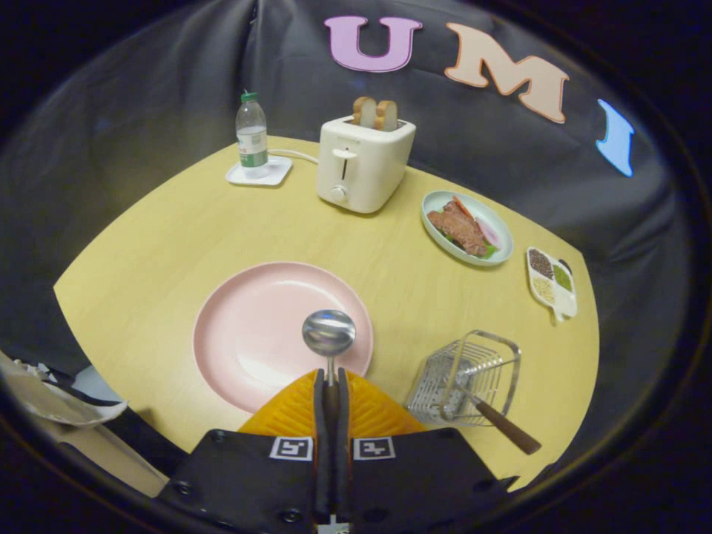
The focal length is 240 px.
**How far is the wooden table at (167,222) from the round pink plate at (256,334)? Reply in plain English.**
The distance is about 0.340 meters.

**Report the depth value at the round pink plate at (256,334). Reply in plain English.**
Estimated at 0.260 meters.

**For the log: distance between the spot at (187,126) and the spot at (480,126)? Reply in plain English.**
Estimated: 0.970 meters.

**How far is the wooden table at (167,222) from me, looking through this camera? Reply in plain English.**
The depth is 0.370 meters.

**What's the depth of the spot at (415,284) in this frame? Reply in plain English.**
Roughly 0.346 meters from the viewpoint.

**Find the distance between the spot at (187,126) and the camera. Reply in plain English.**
It's about 0.583 meters away.

